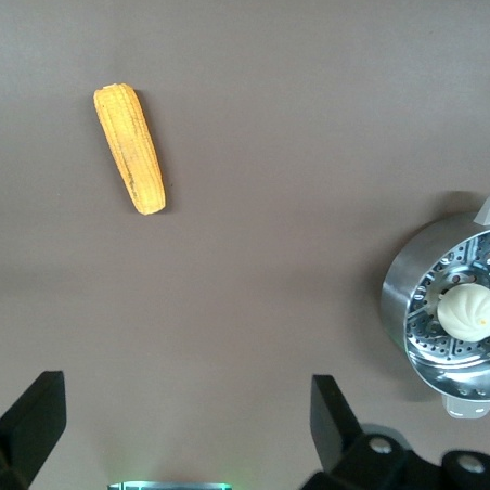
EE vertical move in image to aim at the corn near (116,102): Up.
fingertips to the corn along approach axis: 32.3 centimetres.
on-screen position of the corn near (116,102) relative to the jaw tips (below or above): Above.
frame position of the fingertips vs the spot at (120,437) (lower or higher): Higher.
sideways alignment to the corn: Left: 10.0 centimetres.
